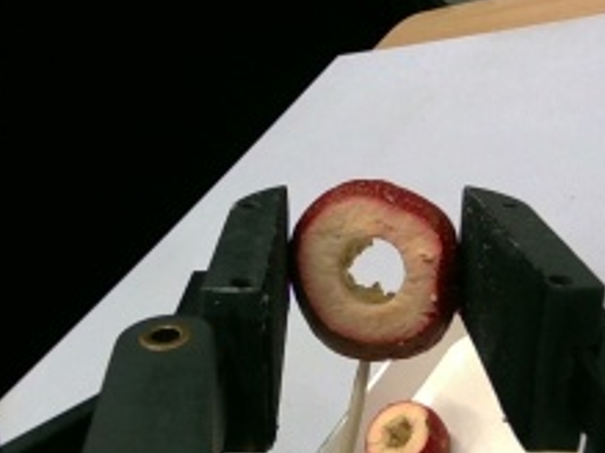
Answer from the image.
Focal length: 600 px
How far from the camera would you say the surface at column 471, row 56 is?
Roughly 43.9 cm.
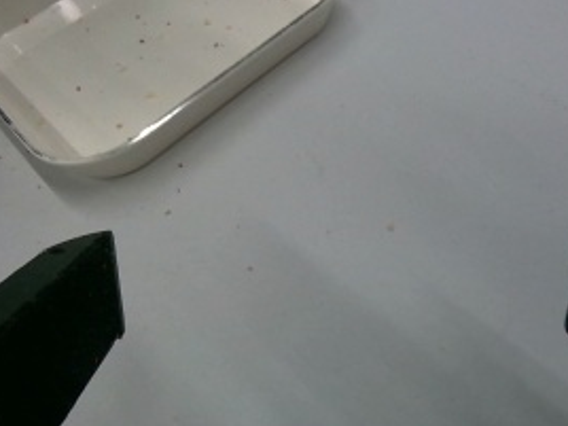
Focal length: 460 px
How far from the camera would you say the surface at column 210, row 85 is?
Roughly 17.1 cm.
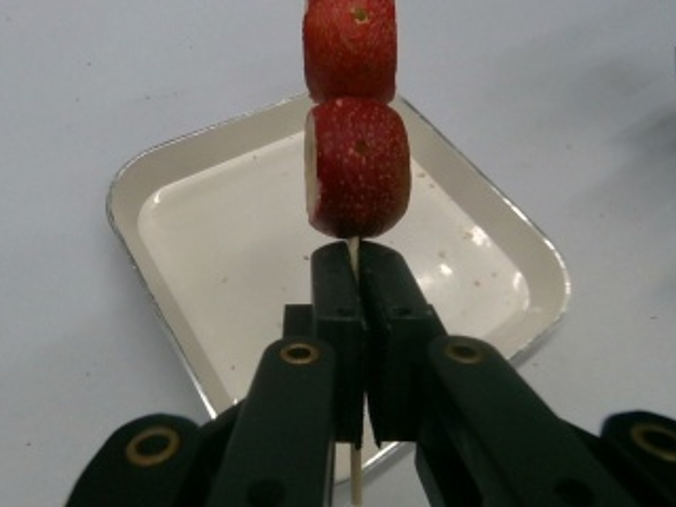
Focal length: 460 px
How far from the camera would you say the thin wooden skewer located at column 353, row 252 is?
Roughly 9.8 cm.
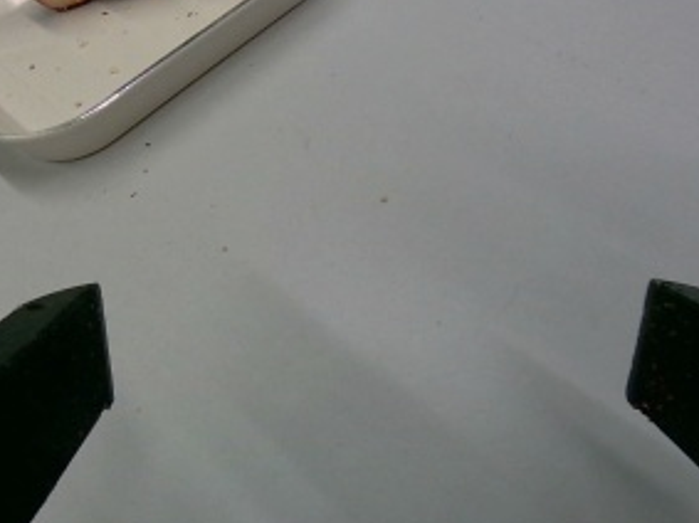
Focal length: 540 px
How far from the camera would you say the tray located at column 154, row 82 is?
Roughly 16.9 cm.
